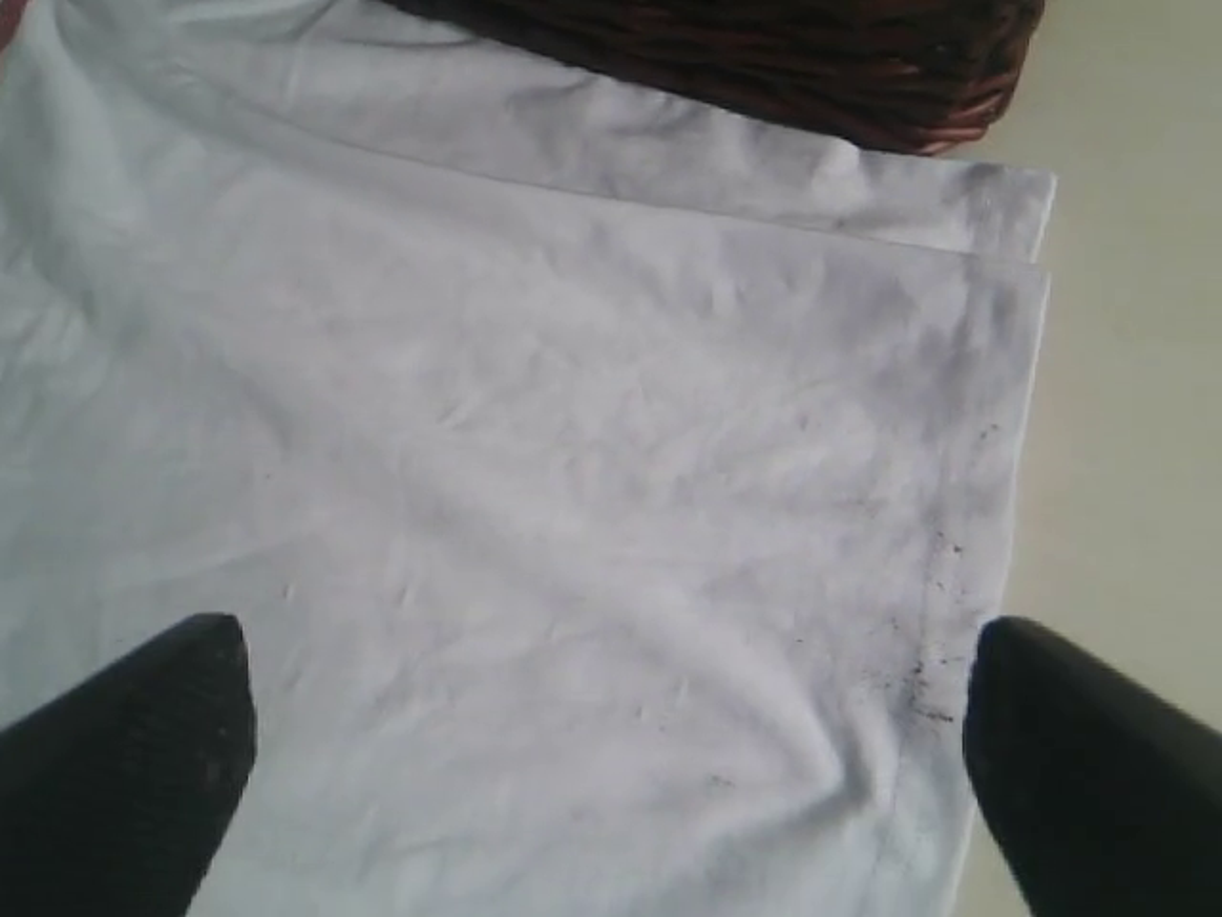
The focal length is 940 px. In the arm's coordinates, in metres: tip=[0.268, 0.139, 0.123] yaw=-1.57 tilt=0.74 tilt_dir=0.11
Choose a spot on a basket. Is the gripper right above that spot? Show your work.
Basket: pixel (802, 58)
Spot straight below the gripper: (644, 739)
Error right in the picture ≈ 0.052 m
Error up in the picture ≈ 0.210 m
Picture right, in the arm's axes = (cos(yaw), sin(yaw)) = (cos(-1.57), sin(-1.57)) = (0.001, -1.000)
Picture up, in the arm's axes = (-sin(yaw), cos(yaw)) = (1.000, 0.001)
Move = error right × picture right + error up × picture up = 0.052 × (0.001, -1.000) + 0.210 × (1.000, 0.001) = (0.210, -0.052) m
New position = tip + move = (0.268, 0.139) + (0.210, -0.052) = (0.478, 0.087) m
Distance to move = √(0.210² + (-0.052)²) = 0.216 m
Lined up (within 0.02 m)? 0.216 ≥ 0.02, so no
